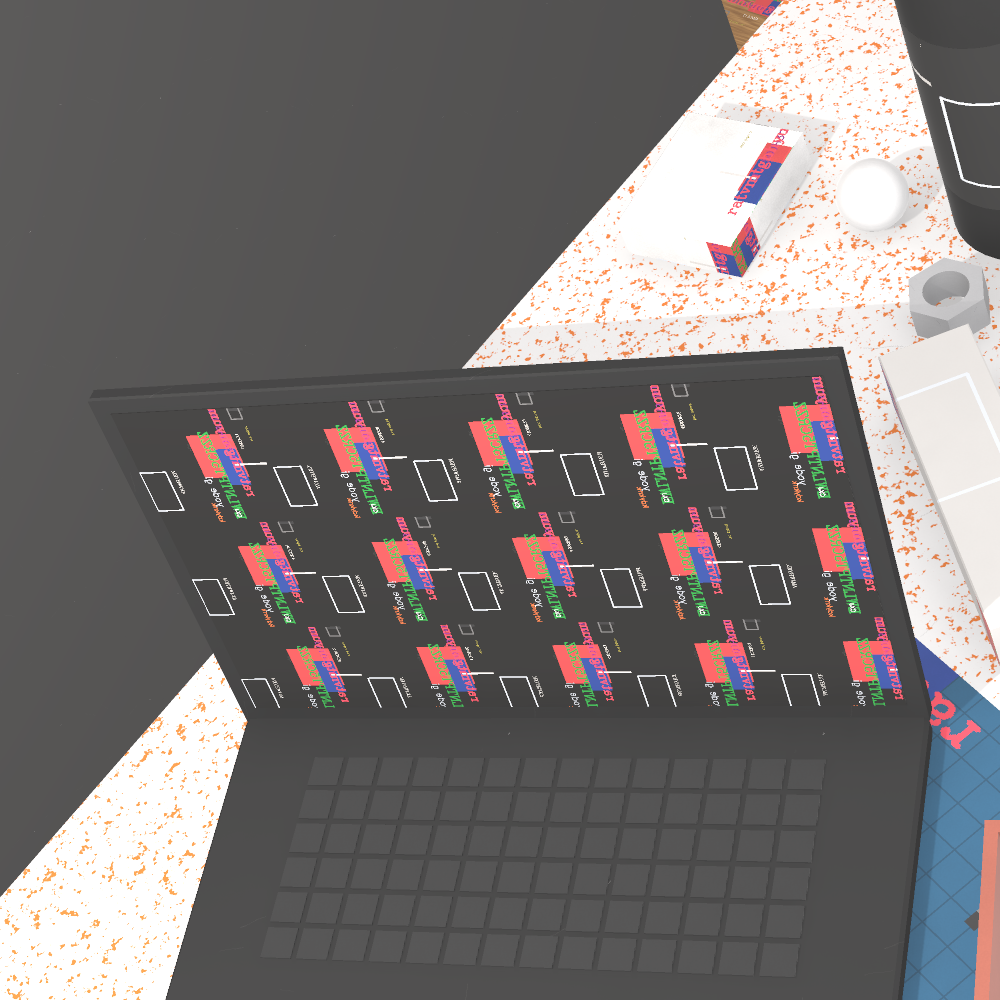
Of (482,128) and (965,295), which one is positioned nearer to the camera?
(965,295)

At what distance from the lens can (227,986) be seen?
47.14 inches

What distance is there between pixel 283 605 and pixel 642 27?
0.63 m

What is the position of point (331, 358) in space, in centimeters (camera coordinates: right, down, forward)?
(-10.6, -8.9, 157.6)

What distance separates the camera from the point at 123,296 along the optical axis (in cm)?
142.7

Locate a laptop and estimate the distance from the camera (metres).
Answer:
(545, 680), 1.212 metres

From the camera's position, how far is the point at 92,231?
1393 mm

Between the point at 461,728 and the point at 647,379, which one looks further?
the point at 461,728

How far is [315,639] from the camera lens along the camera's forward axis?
123.5cm

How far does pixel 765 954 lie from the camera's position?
1114mm

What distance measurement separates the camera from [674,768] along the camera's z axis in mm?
1189

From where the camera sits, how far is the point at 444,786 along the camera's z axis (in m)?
1.23

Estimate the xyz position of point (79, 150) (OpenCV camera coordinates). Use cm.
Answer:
(-22.9, -19.0, 136.5)

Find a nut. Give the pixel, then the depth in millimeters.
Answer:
(945,286), 1323 millimeters

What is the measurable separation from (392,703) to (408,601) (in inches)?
3.07

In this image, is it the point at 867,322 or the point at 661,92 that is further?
the point at 661,92

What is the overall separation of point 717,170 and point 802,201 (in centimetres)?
5.1

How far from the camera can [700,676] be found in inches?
46.53

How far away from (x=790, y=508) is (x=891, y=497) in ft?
0.60
